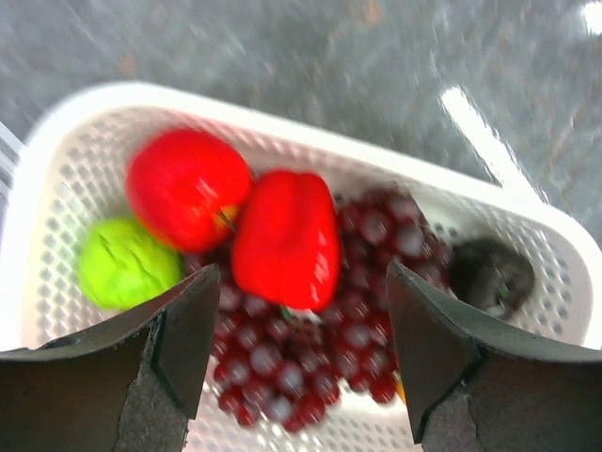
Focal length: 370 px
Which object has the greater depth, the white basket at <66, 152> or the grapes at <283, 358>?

The grapes is further.

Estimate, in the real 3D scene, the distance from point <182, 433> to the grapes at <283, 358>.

Just about 0.154 meters.

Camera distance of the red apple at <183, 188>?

0.216 meters, roughly.

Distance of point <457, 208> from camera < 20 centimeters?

no

